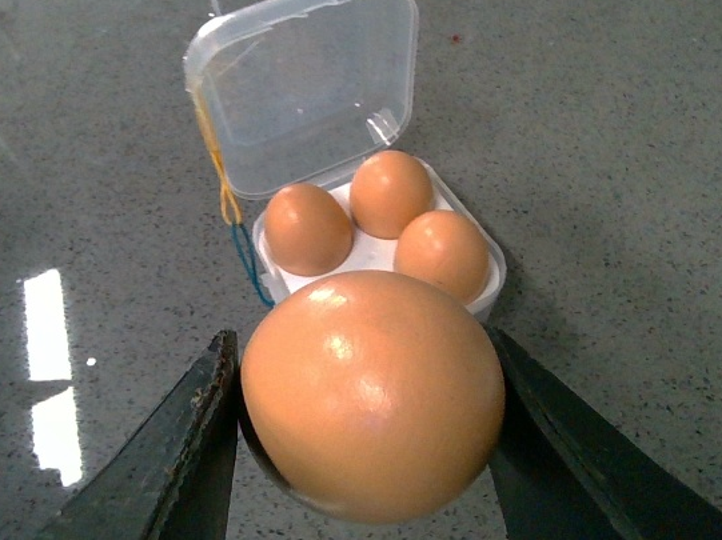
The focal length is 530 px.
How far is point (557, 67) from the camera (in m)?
0.371
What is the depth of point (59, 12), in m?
0.541
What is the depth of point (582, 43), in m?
0.386
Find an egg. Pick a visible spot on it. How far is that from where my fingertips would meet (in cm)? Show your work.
Where the fingertips would meet: at (344, 345), depth ≈ 10.0 cm
Egg: at (370, 394), depth ≈ 7.4 cm
Ahead = object depth − fingertip depth = 7.4 − 10.0 = -2.6 cm
Right of the fingertips ≈ 0.1 cm
Down from the fingertips ≈ 0.1 cm
Straight-line distance = √(ahead² + right² + down²) = √((-2.6)² + 0.1² + 0.1²) = 2.6 cm
